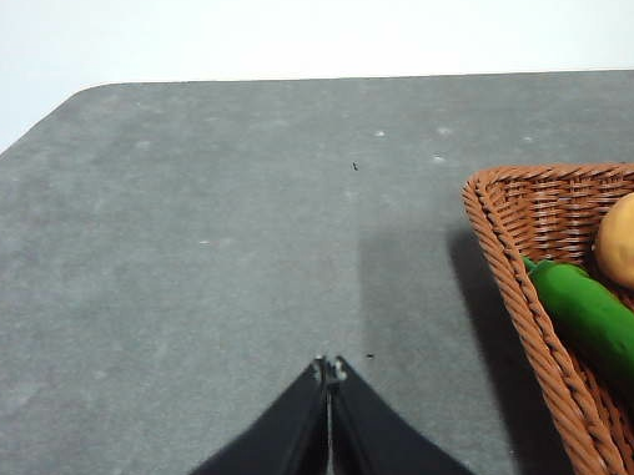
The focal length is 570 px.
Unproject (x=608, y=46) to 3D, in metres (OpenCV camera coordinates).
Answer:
(0.381, -0.249, 0.748)

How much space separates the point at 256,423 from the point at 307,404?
0.011m

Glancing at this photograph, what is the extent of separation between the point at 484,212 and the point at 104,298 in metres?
0.236

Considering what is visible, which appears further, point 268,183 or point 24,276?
point 268,183

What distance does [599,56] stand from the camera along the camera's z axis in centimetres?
75.5

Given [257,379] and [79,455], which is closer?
[79,455]

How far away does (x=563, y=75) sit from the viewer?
740 mm

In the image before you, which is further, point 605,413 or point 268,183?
point 268,183

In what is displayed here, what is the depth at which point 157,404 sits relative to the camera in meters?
0.280

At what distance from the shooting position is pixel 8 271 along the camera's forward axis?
388 millimetres

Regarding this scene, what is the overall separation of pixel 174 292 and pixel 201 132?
284 mm

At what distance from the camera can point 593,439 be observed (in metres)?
0.184

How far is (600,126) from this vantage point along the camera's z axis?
0.582m

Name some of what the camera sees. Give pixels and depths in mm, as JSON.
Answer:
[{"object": "green pepper", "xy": [627, 354], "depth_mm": 241}]

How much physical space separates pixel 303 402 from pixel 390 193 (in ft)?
1.234

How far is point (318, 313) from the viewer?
1.106 ft

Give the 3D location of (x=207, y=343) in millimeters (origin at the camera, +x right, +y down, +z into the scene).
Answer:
(-61, 60, 318)

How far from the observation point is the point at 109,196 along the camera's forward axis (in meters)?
0.480
